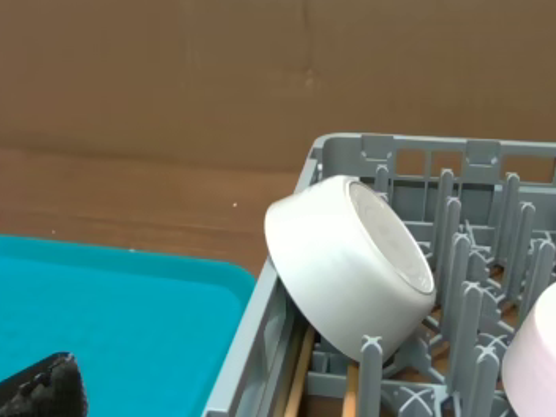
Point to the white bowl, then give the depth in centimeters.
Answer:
(349, 262), 26.6 centimeters

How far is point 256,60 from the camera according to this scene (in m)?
0.602

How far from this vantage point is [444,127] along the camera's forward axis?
0.576 metres

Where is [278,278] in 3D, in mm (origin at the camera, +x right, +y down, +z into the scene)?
(1, 38, 279)

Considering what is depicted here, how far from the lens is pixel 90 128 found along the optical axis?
0.712 m

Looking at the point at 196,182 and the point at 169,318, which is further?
the point at 196,182

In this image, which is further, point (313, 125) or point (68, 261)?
point (313, 125)

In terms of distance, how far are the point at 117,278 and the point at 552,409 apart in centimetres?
34.6

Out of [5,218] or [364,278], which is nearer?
[364,278]

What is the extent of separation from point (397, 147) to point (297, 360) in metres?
0.229

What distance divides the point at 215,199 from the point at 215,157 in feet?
0.343

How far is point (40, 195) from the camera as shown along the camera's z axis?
616 mm

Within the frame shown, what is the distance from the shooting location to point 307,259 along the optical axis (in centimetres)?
27.2

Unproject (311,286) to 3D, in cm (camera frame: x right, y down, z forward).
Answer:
(1.8, 4.1, 26.8)

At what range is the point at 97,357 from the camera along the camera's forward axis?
371mm

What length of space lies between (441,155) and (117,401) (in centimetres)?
32.7

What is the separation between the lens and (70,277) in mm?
458

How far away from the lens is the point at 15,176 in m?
0.667
